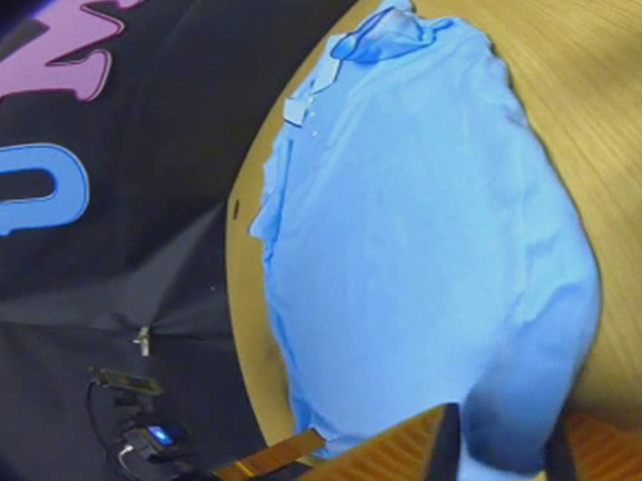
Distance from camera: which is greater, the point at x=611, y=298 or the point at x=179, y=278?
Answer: The point at x=179, y=278.
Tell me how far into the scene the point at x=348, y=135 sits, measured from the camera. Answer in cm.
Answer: Around 35 cm.
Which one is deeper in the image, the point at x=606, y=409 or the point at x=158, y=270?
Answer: The point at x=158, y=270.
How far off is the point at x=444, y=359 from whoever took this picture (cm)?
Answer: Around 20 cm.
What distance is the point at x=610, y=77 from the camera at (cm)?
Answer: Around 13 cm.
